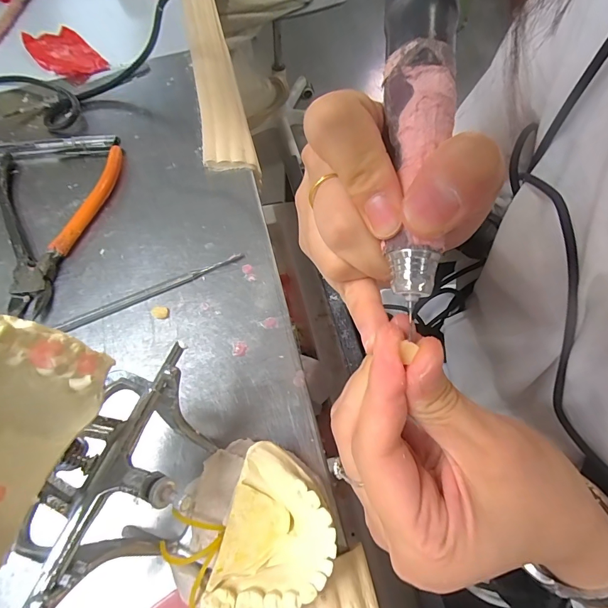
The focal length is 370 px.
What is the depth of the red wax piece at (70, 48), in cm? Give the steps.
Endpoints: (21, 34), (109, 69)
Physical size ≈ 9.1 cm
Size in pixels = √((109 − 21)² + (69 − 34)²) = 95 px
Distance from the camera = focal length × physical size / size in pixels = 370 × 9.1 / 95 = 35.4 cm
